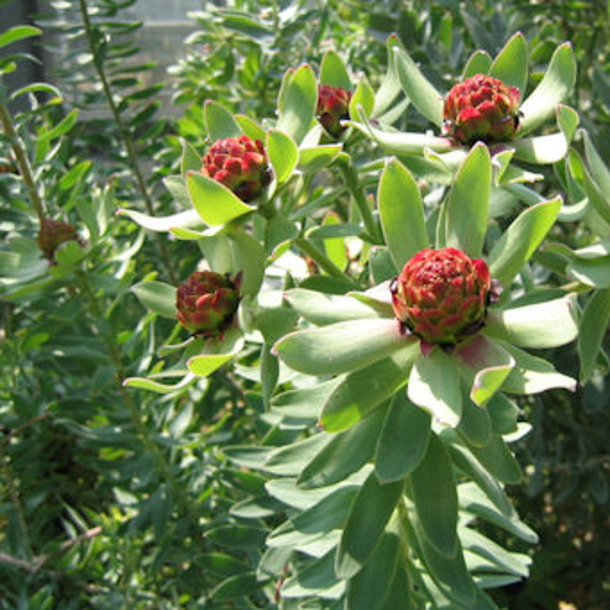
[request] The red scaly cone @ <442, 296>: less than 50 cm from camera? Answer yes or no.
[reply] Yes.
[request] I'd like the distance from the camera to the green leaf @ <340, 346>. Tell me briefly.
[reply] 30.1 cm from the camera.
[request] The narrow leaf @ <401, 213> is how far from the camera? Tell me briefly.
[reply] Roughly 32.7 cm.
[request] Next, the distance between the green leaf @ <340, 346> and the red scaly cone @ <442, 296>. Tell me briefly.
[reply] roughly 2.9 cm
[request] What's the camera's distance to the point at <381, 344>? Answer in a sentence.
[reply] It's about 30.7 cm away.
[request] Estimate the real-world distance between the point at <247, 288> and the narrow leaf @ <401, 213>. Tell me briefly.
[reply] About 5.0 cm apart.
